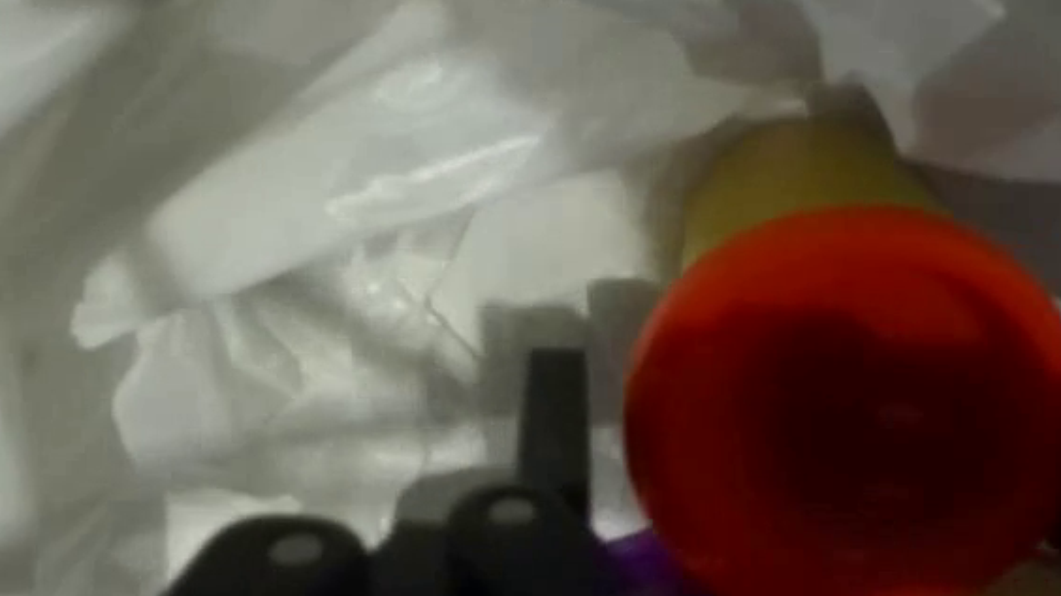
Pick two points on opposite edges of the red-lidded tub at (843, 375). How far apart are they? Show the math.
Actual size: about 4.8 cm
Opposite edges: (673, 553), (984, 239)
Size in the image = sqrt((984 - 673)^2 + (553 - 239)^2) = 442 px
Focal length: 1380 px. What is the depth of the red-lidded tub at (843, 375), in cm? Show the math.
Distance from the camera = focal length * actual size / size in the image = 1380 * 4.8 / 442 = 15.0 cm
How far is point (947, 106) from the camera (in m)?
0.14
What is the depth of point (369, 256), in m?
0.20
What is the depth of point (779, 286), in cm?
14.6
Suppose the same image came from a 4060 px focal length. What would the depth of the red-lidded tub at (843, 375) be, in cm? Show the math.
Distance from the camera = focal length * actual size / size in the image = 4060 * 4.8 / 442 = 44.1 cm
